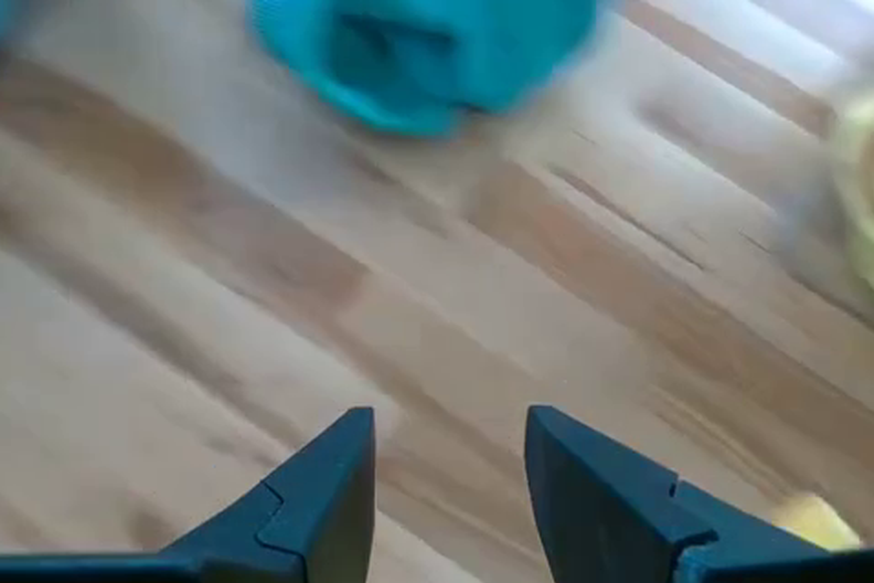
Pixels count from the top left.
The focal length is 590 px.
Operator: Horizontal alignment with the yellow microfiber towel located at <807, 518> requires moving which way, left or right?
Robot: Looks like right.
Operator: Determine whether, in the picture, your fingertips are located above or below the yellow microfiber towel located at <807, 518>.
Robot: The fingertips appear above the yellow microfiber towel located at <807, 518> in the picture.
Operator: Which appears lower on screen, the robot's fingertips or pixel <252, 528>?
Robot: In the image, pixel <252, 528> appears lower than the robot's fingertips.
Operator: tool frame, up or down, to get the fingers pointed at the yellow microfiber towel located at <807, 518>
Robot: Shift down.
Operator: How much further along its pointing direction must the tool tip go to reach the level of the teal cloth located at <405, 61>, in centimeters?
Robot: Still 19.4 centimeters.
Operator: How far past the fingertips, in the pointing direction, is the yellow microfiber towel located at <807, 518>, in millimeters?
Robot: 123 millimeters more.
